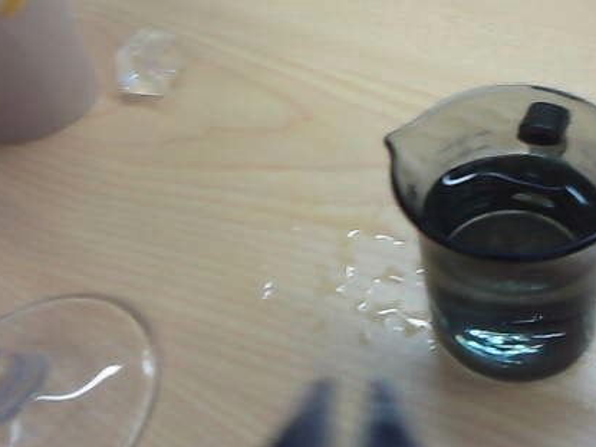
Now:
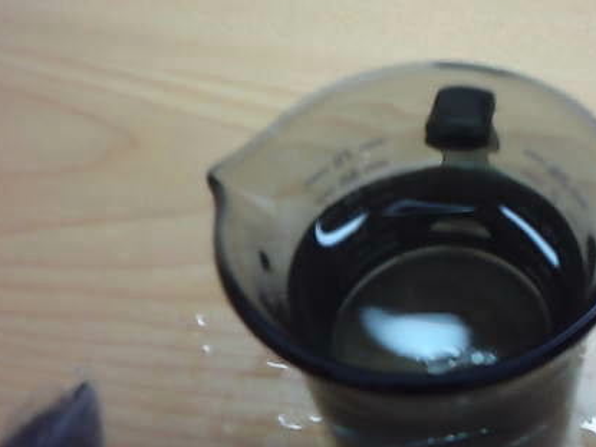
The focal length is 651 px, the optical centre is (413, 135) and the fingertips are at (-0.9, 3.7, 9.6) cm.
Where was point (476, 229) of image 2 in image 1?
[544, 201]
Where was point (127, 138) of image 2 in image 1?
[304, 113]
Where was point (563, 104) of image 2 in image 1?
out of view
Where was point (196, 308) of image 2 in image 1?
[347, 232]
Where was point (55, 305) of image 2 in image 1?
[256, 218]
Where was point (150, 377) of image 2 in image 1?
[315, 270]
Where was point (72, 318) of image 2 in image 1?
[267, 228]
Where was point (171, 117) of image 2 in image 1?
[335, 101]
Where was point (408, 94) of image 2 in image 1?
[508, 104]
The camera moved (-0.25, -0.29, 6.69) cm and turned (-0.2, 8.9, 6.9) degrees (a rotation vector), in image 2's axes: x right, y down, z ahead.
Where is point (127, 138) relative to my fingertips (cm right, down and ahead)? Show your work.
In image 1: (304, 113)
Lens distortion: small
With the camera's turn undone = (304, 113) rotated by (0.2, -8.9, -6.9) degrees = (195, 130)
Parallax in x = 195 − 127 = 68 px
Pixels from centre = 195 − 413 = -218 px
Depth = (focal length × move right − pixels from centre × move ahead) ÷ parallax = (651 × (-0.25) − (-218) × 6.69) ÷ 68 = (-162.75 − (-1458.42)) ÷ 68 = 1295.67 ÷ 68 = 19.1 cm
Right of the camera = (x − centre x) × depth ÷ focal length = (127 − 413) × 19.1 ÷ 651 = -8.4 cm
Down from the camera = (y − centre y) × depth ÷ focal length = (138 − 135) × 19.1 ÷ 651 = 0.1 cm
Offset = (right, down, depth) − fingertips = (-8.4, 0.1, 19.1) − (-0.9, 3.7, 9.6) = (-7.5, -3.6, 9.5) cm
Between the fingers? no
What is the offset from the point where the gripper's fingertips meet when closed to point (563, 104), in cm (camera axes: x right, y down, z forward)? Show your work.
In image 1: out of view, so can't triangulate
Estimated depth ≈ 19.5 cm
Right of the camera = (x − centre x) × depth ÷ focal length = (563 − 413) × 19.5 ÷ 651 = 4.5 cm
Down from the camera = (y − centre y) × depth ÷ focal length = (104 − 135) × 19.5 ÷ 651 = -0.9 cm
Offset = (right, down, depth) − fingertips = (4.5, -0.9, 19.5) − (-0.9, 3.7, 9.6) = (5.4, -4.6, 9.9) cm
Between the fingers? no
